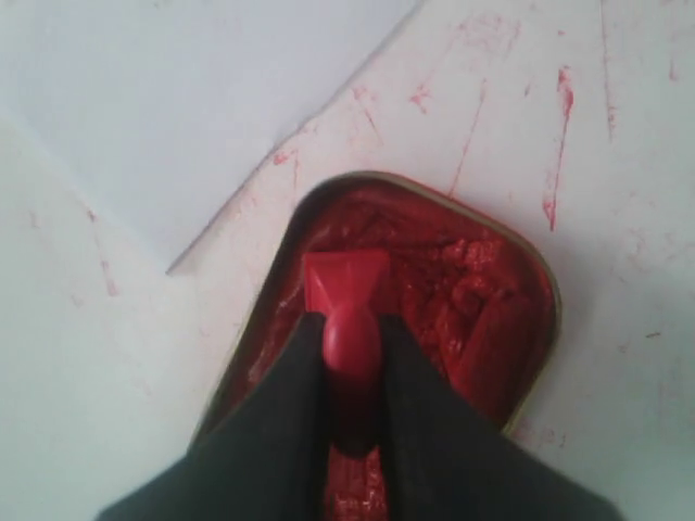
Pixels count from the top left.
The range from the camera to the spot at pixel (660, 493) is 0.165 m.
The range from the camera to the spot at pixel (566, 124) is 0.159 m.
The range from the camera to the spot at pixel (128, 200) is 0.190 m.
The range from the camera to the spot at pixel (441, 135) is 0.166 m.
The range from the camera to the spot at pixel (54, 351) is 0.204 m.
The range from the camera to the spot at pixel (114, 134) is 0.188 m.
